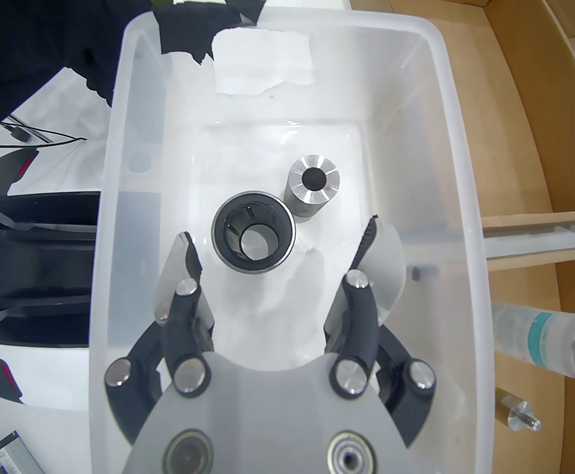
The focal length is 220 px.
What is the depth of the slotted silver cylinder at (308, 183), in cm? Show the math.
Real size ≈ 3.7 cm
Endpoints: (292, 165), (326, 203)
Size in the image = √((326 - 292)² + (203 - 165)²) = 51 px
Distance from the camera = focal length × real size / size in the image = 220 × 3.7 / 51 = 16.0 cm
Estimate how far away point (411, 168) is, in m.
0.15
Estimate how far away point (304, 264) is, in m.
0.20
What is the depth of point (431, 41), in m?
0.12
